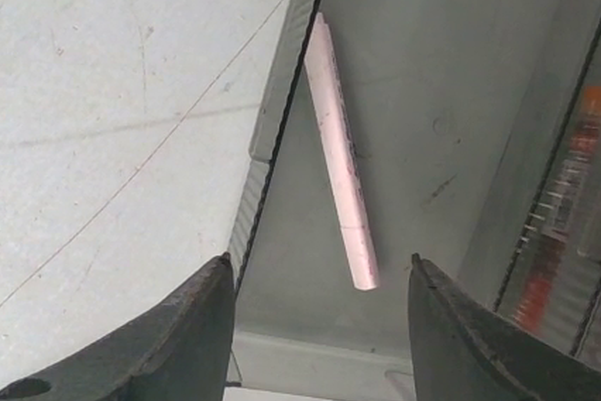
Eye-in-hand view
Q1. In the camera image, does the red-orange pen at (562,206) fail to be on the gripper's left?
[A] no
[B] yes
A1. [B] yes

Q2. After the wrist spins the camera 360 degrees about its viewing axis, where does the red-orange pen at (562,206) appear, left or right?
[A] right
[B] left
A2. [A] right

